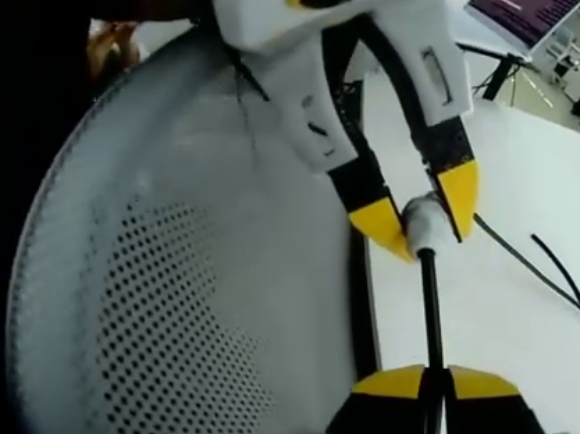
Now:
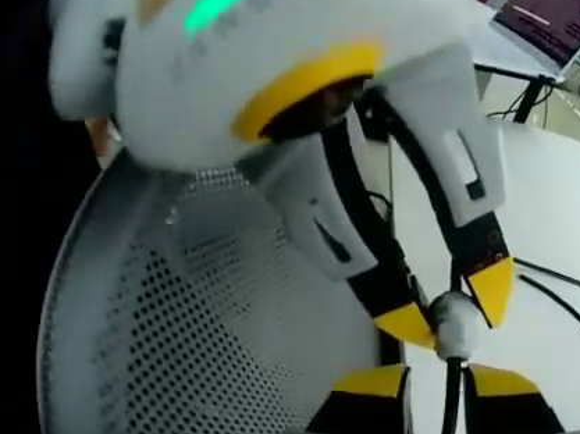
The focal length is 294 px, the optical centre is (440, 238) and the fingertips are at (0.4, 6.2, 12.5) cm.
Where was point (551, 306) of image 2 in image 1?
[513, 263]
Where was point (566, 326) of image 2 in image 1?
[529, 285]
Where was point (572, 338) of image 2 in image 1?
[535, 300]
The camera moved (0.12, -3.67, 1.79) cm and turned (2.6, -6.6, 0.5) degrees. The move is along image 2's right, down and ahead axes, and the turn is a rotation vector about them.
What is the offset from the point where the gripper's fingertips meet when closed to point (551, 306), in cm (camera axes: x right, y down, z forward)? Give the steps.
Match in image 1: (513, 263)
Lens distortion: too large to triangulate
Depth ≈ 33.9 cm
Right of the camera ≈ 13.8 cm
Down from the camera ≈ 8.4 cm
From the fingertips = (right, down, depth) - fingertips = (13.8, 8.4, 33.9) - (0.4, 6.2, 12.5) = (13.4, 2.2, 21.4) cm
Is that point where the fingertips would close? no
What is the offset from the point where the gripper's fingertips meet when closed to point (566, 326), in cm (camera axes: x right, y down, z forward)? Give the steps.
Match in image 1: (529, 285)
Lens distortion: too large to triangulate
Depth ≈ 32.7 cm
Right of the camera ≈ 15.6 cm
Down from the camera ≈ 10.8 cm
From the fingertips = (right, down, depth) - fingertips = (15.6, 10.8, 32.7) - (0.4, 6.2, 12.5) = (15.2, 4.6, 20.2) cm
Is that point where the fingertips would close? no
